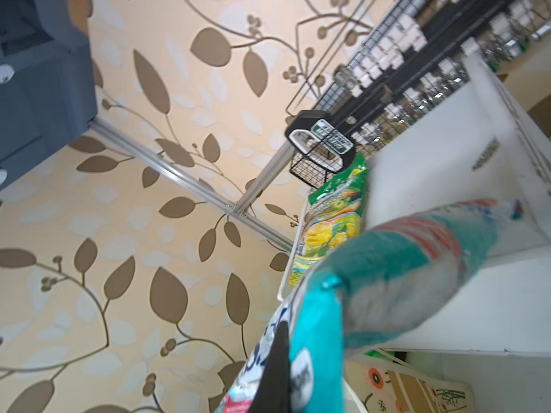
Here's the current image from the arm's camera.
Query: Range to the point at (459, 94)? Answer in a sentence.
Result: From the lens, the point at (459, 94) is about 9.4 inches away.
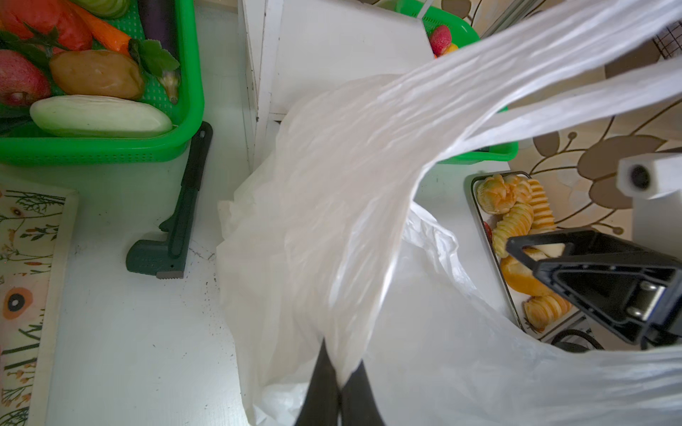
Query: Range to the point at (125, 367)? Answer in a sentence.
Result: From the lens, the point at (125, 367) is about 10.7 inches away.
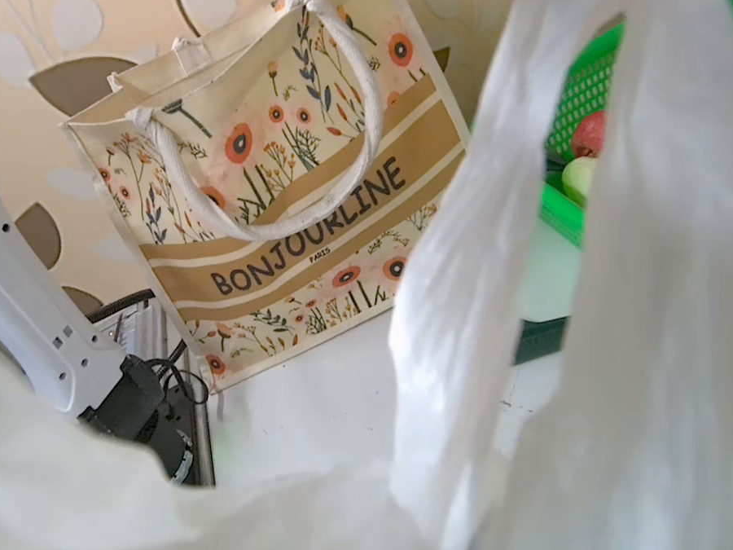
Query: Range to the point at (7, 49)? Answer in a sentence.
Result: From the lens, the point at (7, 49) is about 21.9 inches away.
